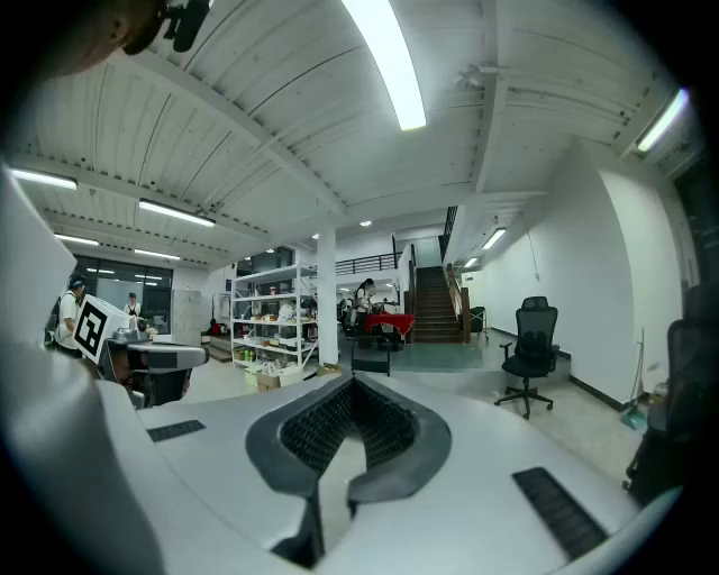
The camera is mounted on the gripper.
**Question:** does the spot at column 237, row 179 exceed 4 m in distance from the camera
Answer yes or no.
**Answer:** No

